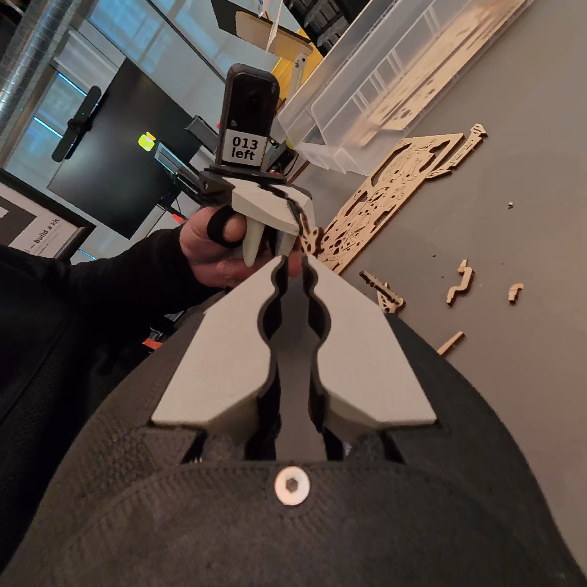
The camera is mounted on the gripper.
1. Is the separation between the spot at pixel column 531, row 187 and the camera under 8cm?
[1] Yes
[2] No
2
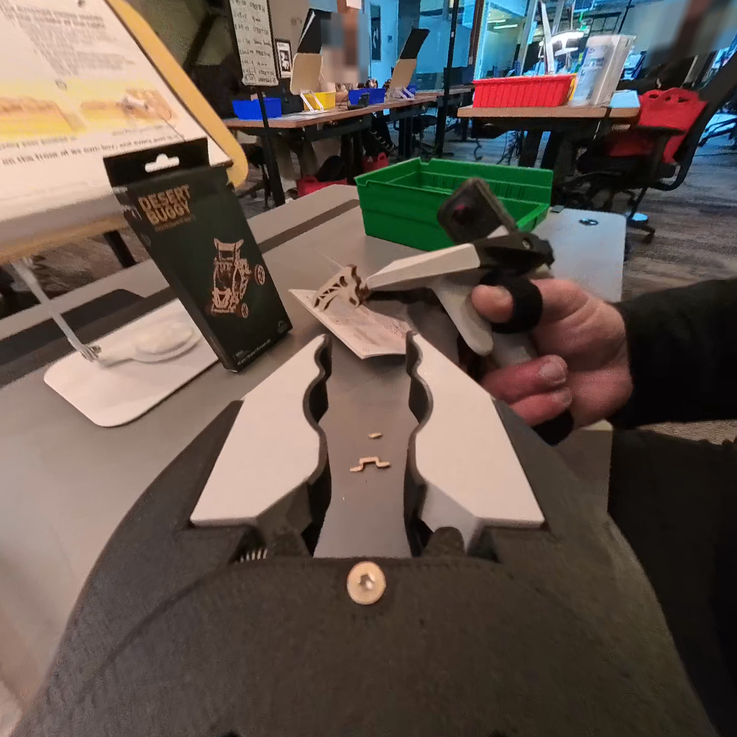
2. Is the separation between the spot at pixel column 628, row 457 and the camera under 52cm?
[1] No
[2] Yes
2
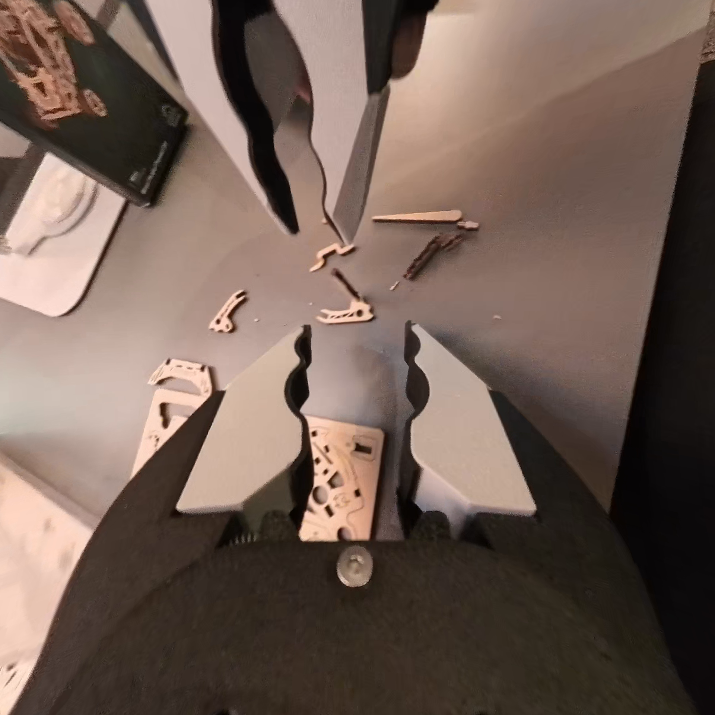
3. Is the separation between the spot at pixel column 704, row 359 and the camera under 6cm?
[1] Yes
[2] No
2
